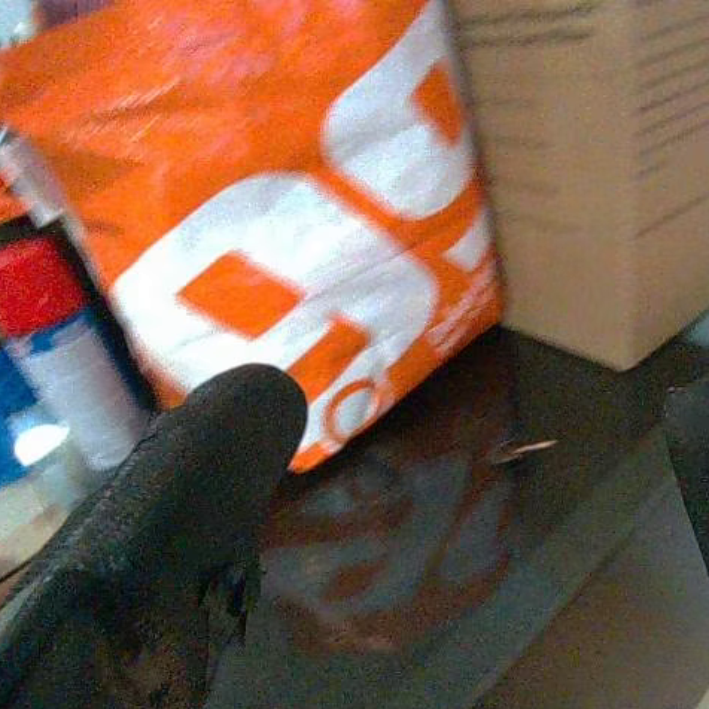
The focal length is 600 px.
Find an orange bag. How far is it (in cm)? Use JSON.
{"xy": [261, 163], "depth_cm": 37.5}
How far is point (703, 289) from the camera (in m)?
0.552
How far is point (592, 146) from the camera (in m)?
0.426
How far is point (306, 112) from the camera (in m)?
0.376
